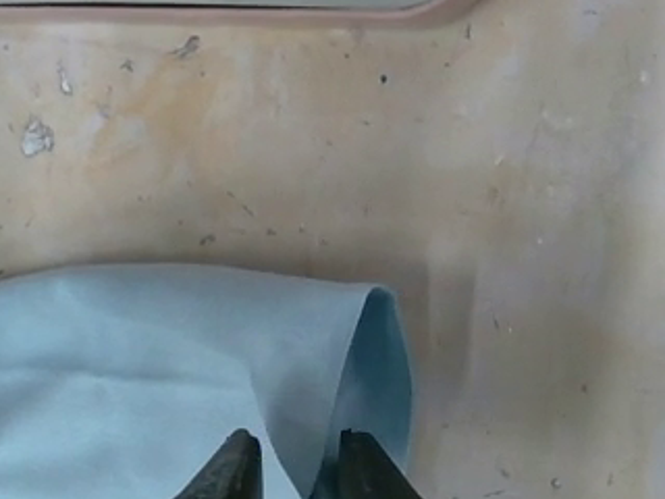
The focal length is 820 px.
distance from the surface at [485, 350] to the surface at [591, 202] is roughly 0.032 meters
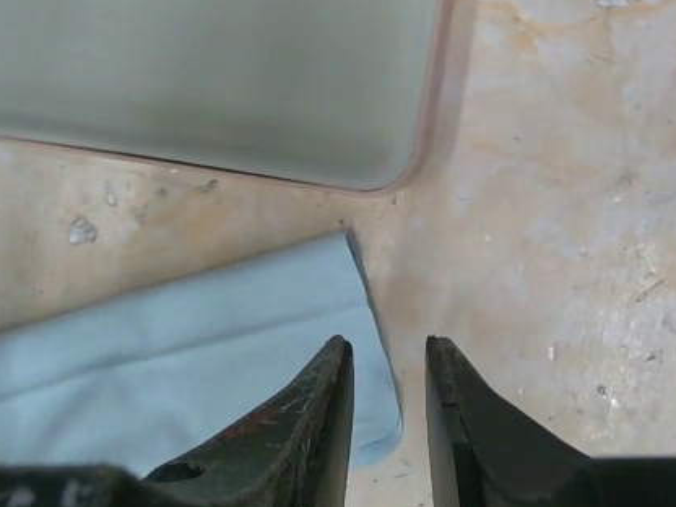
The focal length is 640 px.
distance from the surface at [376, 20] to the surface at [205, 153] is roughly 0.063 meters
